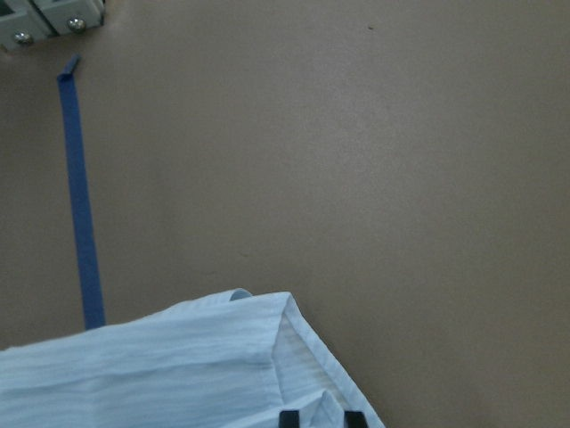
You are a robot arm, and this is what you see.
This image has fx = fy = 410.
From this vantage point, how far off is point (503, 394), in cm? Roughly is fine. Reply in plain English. Point (503, 394) lies at roughly 18 centimetres from the camera.
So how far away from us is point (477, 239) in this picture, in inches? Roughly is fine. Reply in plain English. The camera is separated from point (477, 239) by 8 inches.
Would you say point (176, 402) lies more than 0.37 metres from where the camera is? no
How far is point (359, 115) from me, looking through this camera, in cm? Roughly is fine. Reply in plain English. In this image, the depth of point (359, 115) is roughly 23 centimetres.
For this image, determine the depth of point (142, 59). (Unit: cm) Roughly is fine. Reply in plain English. The estimated depth of point (142, 59) from the camera is 25 centimetres.
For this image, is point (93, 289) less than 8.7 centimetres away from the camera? no
